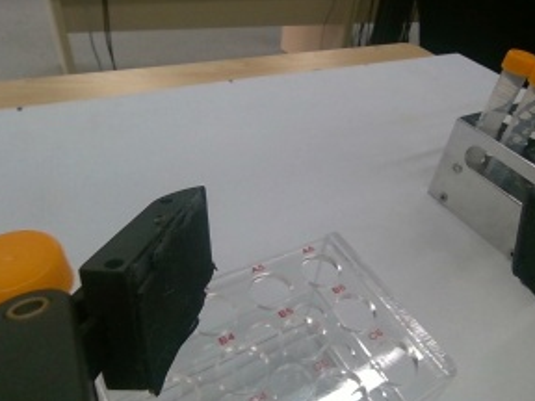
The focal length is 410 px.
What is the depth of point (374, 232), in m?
0.300
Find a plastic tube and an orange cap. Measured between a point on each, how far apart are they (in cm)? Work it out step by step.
Plastic tube: pixel (519, 60), depth ~ 26.4 cm
Orange cap: pixel (15, 264), depth ~ 9.2 cm
Offset across the image ~ 22.9 cm
Depth offset = 26.4 - 9.2 = 17.2 cm
Total distance = sqrt(offset across the image**2 + depth offset**2) = sqrt(22.9**2 + 17.2**2) = 28.6 cm
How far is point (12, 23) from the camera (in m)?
2.158
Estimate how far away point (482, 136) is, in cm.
29.0
